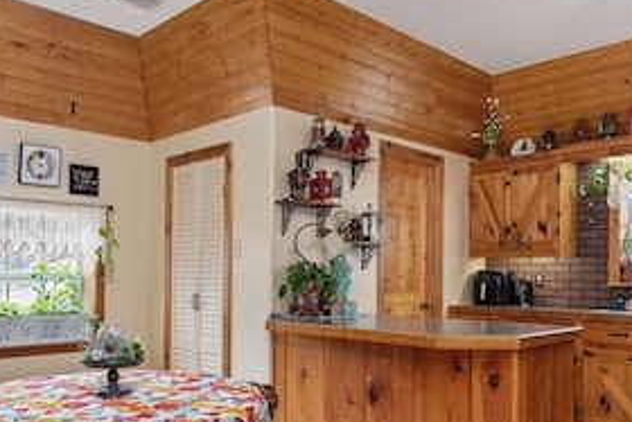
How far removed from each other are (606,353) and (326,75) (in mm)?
2910

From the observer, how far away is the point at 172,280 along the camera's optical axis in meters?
4.66

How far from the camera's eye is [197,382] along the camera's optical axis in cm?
251

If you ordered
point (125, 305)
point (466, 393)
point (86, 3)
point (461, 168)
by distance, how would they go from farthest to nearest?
point (461, 168) → point (125, 305) → point (86, 3) → point (466, 393)

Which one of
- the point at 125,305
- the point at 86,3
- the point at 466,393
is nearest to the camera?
the point at 466,393

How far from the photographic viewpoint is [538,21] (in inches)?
179

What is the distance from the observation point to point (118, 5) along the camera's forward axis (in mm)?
4007

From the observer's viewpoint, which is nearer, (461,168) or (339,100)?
(339,100)

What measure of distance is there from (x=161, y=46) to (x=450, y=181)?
9.01 feet

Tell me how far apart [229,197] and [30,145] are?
1.47m

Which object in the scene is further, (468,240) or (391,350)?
(468,240)

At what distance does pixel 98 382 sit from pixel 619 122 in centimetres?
457

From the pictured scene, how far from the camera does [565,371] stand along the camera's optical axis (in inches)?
128

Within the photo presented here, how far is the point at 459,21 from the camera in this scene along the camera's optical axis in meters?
4.51

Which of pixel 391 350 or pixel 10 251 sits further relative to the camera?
pixel 10 251

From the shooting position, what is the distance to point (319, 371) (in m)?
3.67

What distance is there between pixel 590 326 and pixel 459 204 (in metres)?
1.56

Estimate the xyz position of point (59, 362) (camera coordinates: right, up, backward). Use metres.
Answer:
(-1.90, -1.12, -4.22)

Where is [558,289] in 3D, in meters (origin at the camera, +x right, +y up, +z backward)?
(2.16, -0.74, -5.62)

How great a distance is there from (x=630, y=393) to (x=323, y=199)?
8.71 feet

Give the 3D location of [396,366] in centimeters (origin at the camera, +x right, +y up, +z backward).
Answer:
(42, -86, -327)

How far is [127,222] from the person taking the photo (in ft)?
15.6

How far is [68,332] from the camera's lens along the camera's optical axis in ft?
13.8
